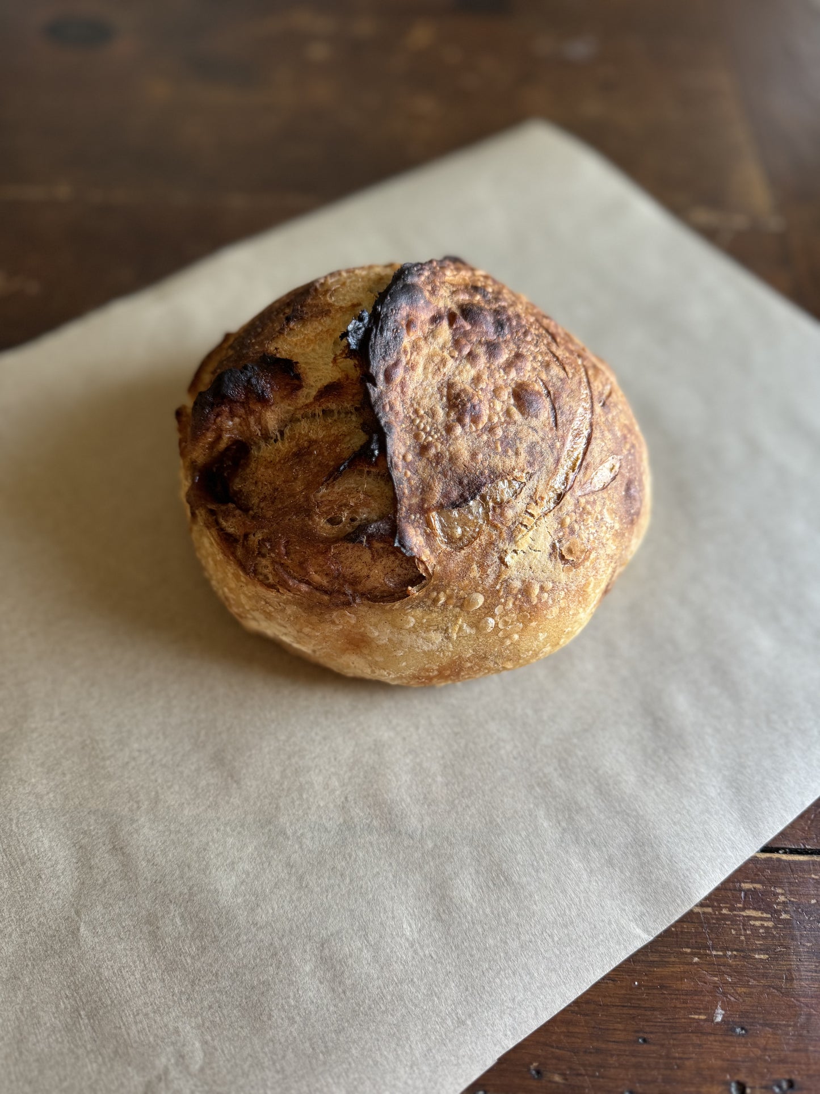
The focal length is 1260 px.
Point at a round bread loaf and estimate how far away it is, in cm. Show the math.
Pixel: (410, 475)
Edge pixels: (180, 432), (646, 518)
Apparent span = sqrt((646 - 180)**2 + (518 - 432)**2) = 474 px
Real span ~ 20.5 cm
Depth = focal length * real span / apparent span = 1260 * 20.5 / 474 = 54.5 cm
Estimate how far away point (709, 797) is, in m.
0.579
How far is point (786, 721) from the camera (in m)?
0.603
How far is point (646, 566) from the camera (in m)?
0.659
